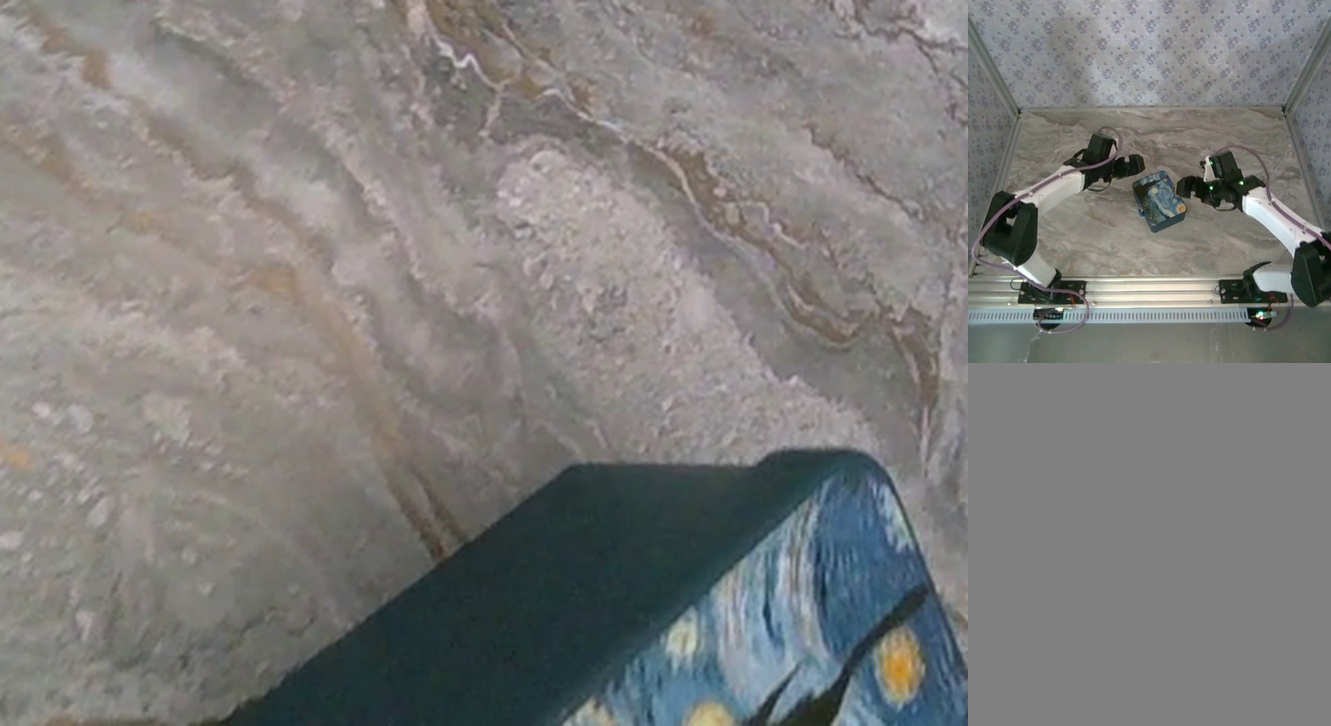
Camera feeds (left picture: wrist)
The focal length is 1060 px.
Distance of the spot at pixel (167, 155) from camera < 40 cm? yes
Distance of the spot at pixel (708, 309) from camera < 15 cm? no
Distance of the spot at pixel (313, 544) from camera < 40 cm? yes
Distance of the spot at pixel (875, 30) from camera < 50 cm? yes
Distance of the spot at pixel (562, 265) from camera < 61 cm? yes
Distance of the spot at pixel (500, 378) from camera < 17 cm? no
